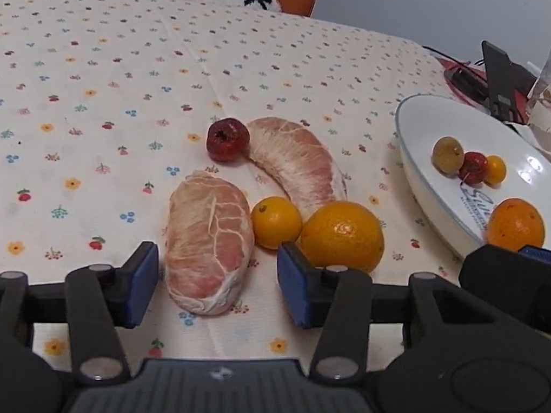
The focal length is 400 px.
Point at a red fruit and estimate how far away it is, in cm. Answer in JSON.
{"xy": [228, 139], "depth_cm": 22.4}
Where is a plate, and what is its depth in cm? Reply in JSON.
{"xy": [540, 187], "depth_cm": 26.9}
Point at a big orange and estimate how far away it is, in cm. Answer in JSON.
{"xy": [342, 234], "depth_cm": 16.4}
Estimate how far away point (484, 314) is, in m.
0.071
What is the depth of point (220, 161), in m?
0.234
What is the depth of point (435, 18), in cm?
106.5
